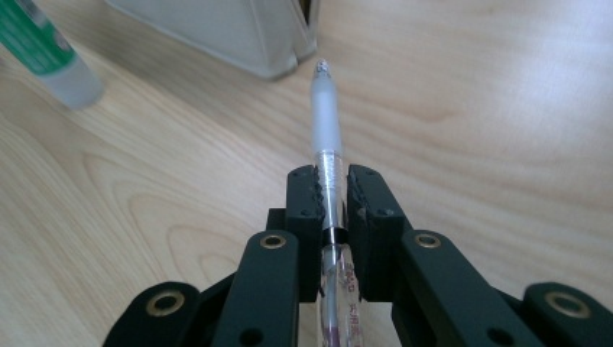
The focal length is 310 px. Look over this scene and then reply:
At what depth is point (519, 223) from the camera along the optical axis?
0.125 m

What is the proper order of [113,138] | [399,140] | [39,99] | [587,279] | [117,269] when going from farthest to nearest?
[39,99]
[113,138]
[399,140]
[117,269]
[587,279]

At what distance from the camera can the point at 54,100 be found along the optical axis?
200 mm

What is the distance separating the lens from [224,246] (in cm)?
13.4

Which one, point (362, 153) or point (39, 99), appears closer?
point (362, 153)

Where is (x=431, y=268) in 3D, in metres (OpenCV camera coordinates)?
(0.025, 0.019, 0.063)

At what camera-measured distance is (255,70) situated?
18.5 centimetres

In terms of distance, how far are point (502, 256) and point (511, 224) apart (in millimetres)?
15

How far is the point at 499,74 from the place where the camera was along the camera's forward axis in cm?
17.0

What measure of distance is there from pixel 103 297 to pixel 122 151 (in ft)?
0.255

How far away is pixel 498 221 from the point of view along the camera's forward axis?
0.127 meters

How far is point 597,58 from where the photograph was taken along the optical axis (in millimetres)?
169

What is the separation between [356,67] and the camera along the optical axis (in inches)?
7.32

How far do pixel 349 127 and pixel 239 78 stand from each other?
0.078 meters

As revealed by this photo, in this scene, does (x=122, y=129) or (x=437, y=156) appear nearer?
(x=437, y=156)

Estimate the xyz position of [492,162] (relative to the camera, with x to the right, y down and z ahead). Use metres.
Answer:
(0.085, -0.005, 0.141)

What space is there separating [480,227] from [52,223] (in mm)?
193
